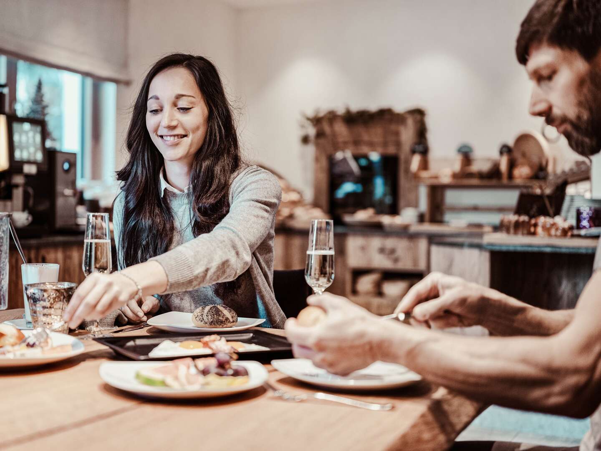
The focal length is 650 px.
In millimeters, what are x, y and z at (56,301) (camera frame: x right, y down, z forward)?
(-498, 154, 1319)

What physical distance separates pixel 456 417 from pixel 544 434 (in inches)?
91.8

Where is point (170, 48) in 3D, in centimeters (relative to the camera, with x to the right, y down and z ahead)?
(-133, -180, 659)

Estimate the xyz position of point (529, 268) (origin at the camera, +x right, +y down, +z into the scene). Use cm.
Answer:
(139, 26, 393)

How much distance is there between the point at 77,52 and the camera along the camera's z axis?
5.46 metres

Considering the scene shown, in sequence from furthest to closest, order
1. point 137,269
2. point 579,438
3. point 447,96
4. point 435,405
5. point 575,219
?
point 447,96 > point 575,219 > point 579,438 > point 137,269 > point 435,405

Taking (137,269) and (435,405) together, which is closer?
(435,405)

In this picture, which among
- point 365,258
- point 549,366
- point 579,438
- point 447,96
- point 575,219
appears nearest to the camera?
point 549,366

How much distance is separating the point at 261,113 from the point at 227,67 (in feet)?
2.16

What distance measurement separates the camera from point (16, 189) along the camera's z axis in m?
3.79

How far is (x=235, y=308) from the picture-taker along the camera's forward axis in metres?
1.91

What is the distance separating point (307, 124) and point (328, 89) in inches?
17.4

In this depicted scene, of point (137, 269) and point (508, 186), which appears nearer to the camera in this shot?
point (137, 269)

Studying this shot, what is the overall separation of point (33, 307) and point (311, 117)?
6.07 meters

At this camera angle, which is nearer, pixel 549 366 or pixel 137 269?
pixel 549 366

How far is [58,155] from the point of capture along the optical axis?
13.2ft

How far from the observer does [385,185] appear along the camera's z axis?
6996 mm

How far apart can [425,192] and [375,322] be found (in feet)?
19.5

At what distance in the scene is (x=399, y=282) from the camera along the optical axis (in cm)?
561

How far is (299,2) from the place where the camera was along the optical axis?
7.32 m

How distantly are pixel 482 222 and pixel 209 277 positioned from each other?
544 centimetres

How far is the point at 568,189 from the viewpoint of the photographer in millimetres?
4492

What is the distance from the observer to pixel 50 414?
91 centimetres
